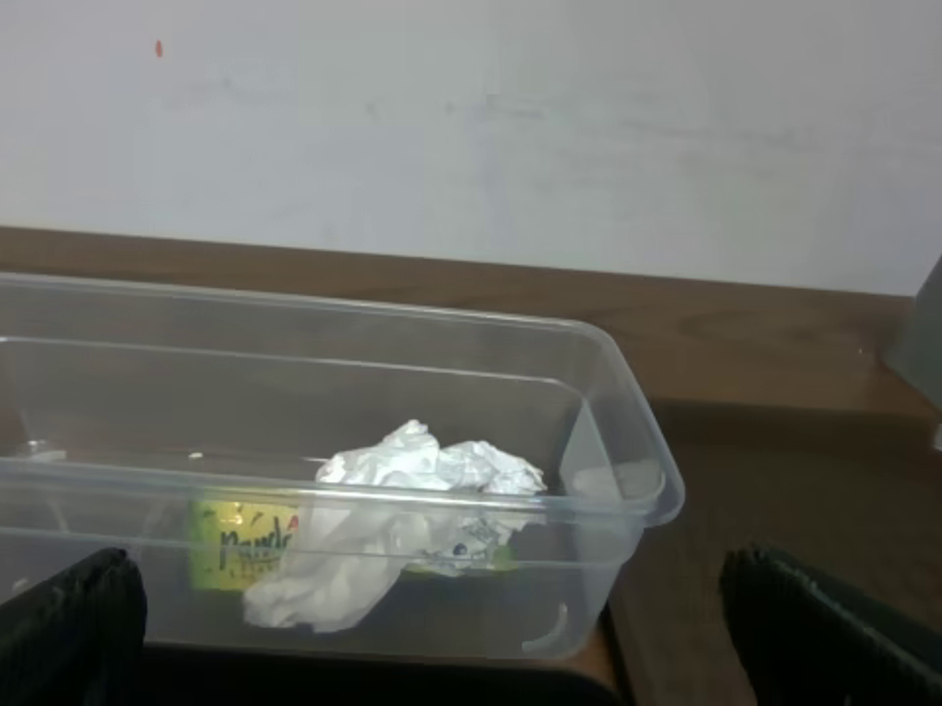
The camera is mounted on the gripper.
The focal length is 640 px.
> Find the gripper displacement, left-right and up-down in the camera view, that aligns it with the tissue. In centimeters, please. A rough figure will do.
left: 4 and down: 11
